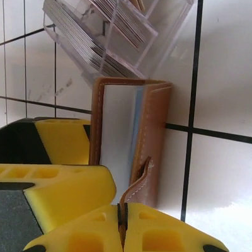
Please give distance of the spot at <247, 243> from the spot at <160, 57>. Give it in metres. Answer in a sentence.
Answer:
The estimated distance from the spot at <160, 57> to the spot at <247, 243> is 0.136 meters.
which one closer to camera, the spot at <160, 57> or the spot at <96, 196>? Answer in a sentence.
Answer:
In this photo, of the spot at <160, 57> and the spot at <96, 196>, the one closer to the camera is the spot at <96, 196>.
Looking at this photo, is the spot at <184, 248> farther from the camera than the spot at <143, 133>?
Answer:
No.
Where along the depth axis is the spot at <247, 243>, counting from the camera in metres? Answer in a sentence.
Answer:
Along the camera's viewing axis, the spot at <247, 243> is 0.150 meters out.
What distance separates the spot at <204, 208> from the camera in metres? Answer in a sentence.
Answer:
From the viewpoint of this photo, the spot at <204, 208> is 0.170 meters away.
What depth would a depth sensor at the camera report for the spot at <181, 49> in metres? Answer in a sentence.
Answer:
Looking through the camera, the spot at <181, 49> is about 0.174 meters away.
